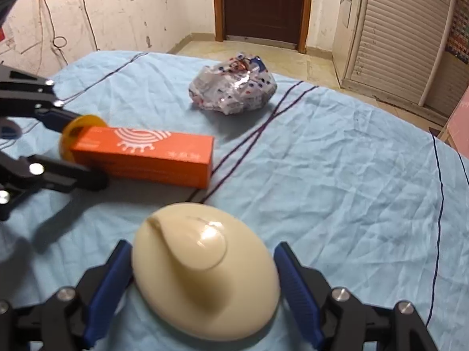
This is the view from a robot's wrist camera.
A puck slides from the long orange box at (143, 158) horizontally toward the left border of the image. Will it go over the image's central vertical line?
no
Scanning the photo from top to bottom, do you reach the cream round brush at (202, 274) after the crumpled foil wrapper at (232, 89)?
yes
